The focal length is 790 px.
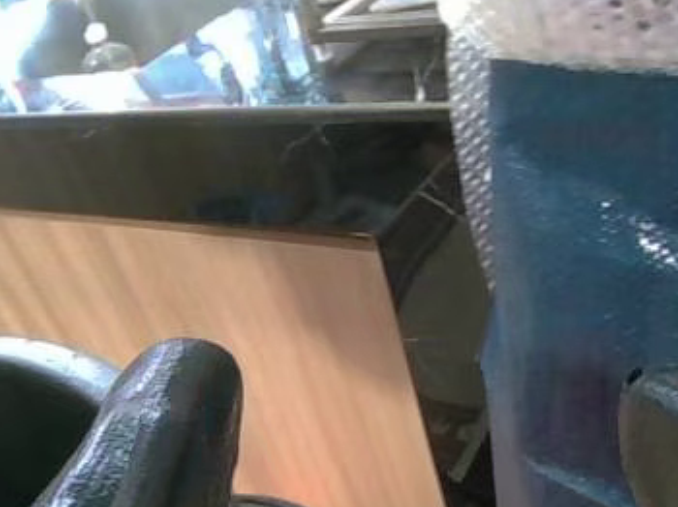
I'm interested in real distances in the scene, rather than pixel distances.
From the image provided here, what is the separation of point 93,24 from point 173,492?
1.349 meters

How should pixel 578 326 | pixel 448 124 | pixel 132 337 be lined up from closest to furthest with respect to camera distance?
pixel 578 326
pixel 448 124
pixel 132 337

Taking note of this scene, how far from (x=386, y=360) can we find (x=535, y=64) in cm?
34.2

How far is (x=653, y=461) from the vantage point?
3.47 inches

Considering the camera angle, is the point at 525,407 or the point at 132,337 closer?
the point at 525,407

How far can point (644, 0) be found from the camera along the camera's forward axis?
8.85 inches

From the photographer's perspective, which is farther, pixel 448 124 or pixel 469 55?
pixel 448 124

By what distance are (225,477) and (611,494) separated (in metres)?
0.291

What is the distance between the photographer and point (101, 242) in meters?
0.725

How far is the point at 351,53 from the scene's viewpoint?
0.554 m

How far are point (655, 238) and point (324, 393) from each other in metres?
0.418

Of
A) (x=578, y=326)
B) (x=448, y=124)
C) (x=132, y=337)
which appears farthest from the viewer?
(x=132, y=337)

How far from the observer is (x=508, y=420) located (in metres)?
0.411

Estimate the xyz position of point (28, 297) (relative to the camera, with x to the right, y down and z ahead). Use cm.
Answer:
(-32.7, 4.7, 83.7)

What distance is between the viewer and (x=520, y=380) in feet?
1.236

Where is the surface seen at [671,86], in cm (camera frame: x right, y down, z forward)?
(10.1, -5.1, 24.1)

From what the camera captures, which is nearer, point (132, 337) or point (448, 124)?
point (448, 124)

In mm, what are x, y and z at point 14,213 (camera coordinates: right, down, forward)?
(-320, -39, 791)

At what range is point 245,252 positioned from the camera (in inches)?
24.03

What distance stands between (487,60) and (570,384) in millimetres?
141

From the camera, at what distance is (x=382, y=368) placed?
0.594m

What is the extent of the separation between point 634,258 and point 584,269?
0.025 metres

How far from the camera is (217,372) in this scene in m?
0.095
